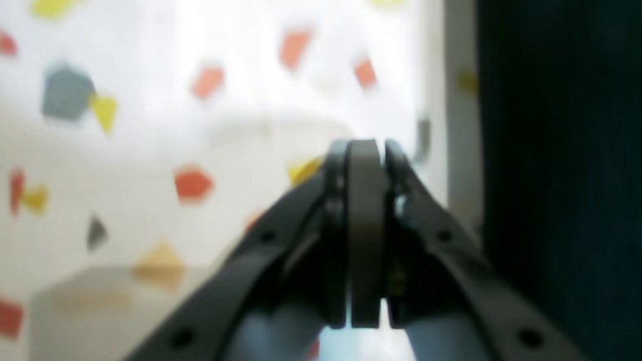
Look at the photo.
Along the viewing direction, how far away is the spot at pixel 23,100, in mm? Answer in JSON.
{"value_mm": 114}
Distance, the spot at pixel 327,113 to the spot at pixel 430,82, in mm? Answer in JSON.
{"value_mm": 30}
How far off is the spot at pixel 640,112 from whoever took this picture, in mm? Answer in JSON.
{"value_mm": 123}
